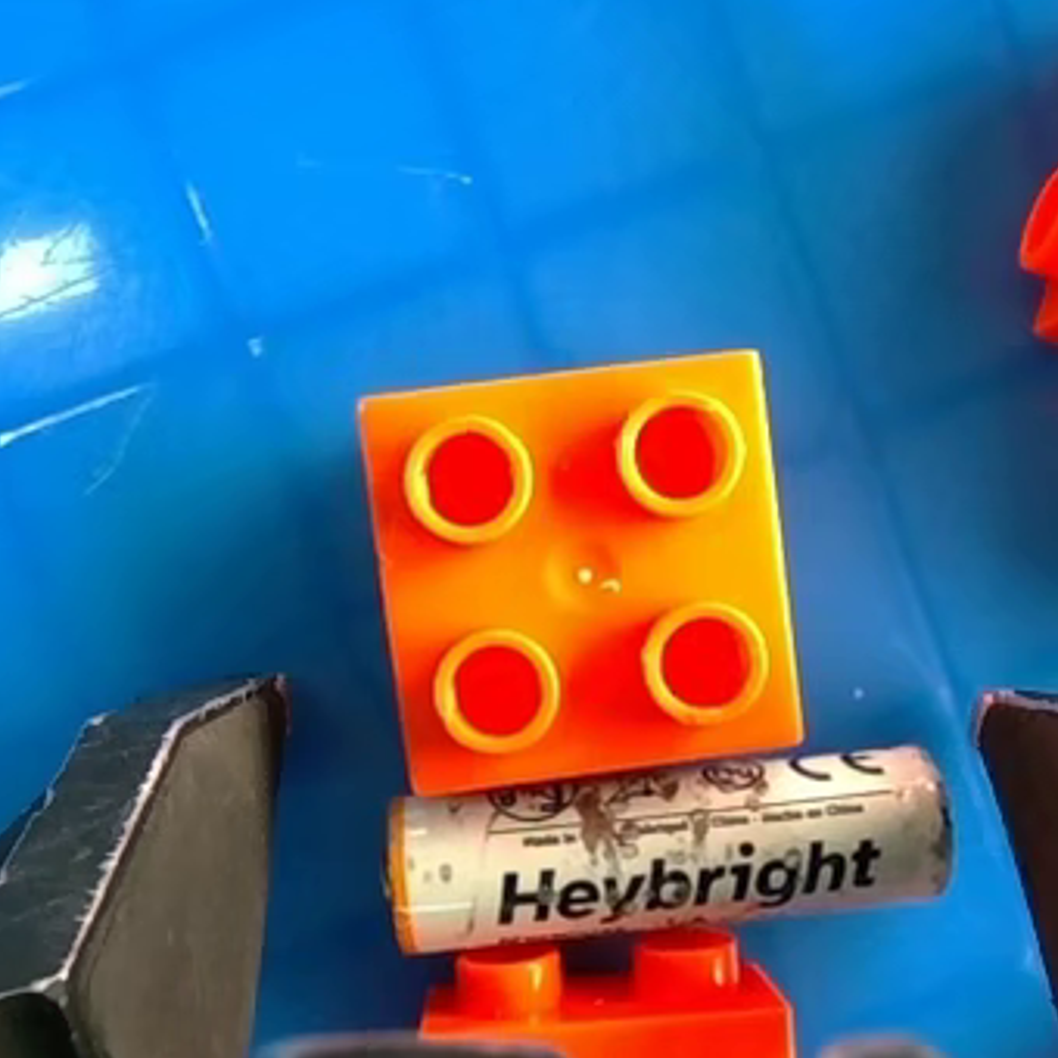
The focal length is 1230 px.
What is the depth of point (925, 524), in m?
0.115
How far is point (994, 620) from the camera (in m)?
0.116
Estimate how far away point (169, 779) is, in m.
0.081
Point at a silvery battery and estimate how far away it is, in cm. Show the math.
Pixel: (667, 847)
Edge pixels: (389, 880), (949, 816)
Size in the image = √((949 - 389)² + (880 - 816)²) = 564 px
Physical size ≈ 4.6 cm
Depth = focal length × physical size / size in the image = 1230 × 4.6 / 564 = 10.0 cm
